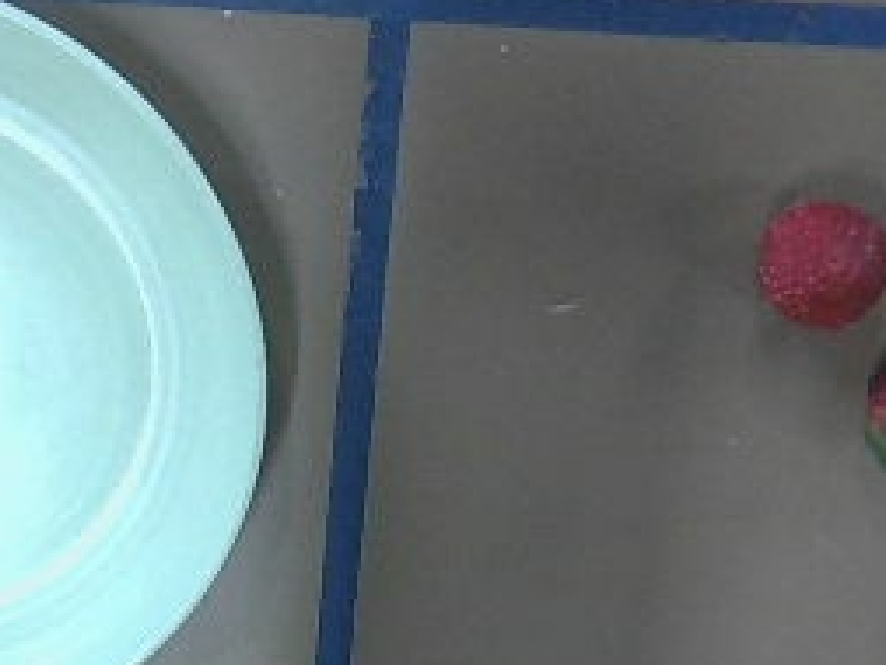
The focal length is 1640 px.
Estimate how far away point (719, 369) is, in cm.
41.9
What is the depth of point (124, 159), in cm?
39.3
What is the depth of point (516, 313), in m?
0.42
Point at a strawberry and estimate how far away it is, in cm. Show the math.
Position in the image: (828, 257)
Edge pixels: (828, 201), (828, 327)
Span in pixels = 327 - 201 = 126 px
Actual span ≈ 3.0 cm
Depth = focal length × actual span / span in pixels = 1640 × 3.0 / 126 = 39.0 cm
